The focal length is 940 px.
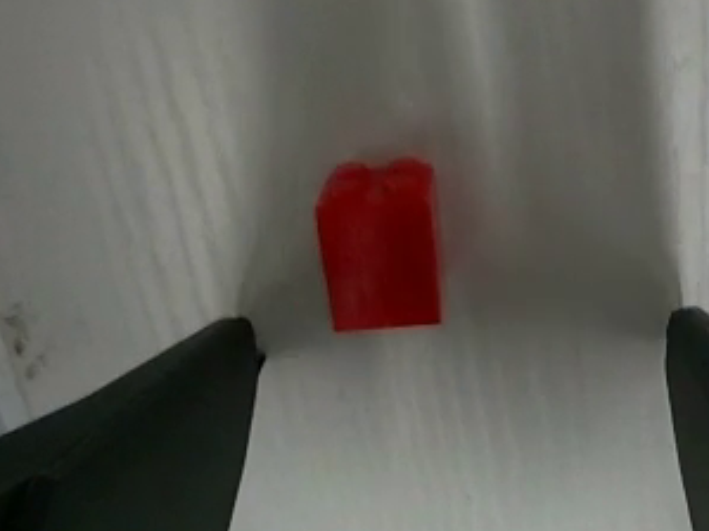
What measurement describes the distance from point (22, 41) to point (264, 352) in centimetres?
5.9

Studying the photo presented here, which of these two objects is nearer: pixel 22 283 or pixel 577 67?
pixel 577 67

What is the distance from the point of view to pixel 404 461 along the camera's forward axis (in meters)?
0.164

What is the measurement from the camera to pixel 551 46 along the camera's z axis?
0.428ft

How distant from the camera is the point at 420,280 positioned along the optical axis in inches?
5.29

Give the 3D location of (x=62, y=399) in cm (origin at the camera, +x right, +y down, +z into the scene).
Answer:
(-4.8, 2.2, 16.6)

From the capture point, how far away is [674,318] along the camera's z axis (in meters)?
0.144

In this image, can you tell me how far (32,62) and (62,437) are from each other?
6.3cm

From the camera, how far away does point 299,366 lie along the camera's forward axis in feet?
0.518

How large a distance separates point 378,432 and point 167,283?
0.140 feet

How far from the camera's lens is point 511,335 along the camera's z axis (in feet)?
0.496

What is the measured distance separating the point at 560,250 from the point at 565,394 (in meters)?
0.027

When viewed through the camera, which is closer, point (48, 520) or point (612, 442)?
point (48, 520)

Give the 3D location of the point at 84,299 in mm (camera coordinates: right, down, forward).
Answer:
(-42, 5, 157)

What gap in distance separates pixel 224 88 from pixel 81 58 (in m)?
0.021

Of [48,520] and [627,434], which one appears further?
[627,434]

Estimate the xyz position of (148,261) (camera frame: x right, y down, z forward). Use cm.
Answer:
(-3.2, -0.1, 15.3)

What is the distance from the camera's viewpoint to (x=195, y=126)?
0.142 metres

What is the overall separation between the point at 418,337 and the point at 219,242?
1.37 inches

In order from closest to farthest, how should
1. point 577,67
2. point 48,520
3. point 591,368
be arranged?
1. point 48,520
2. point 577,67
3. point 591,368

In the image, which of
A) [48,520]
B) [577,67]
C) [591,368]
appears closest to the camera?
[48,520]

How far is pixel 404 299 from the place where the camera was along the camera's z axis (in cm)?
13.6

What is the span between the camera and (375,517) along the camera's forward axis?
6.68 inches
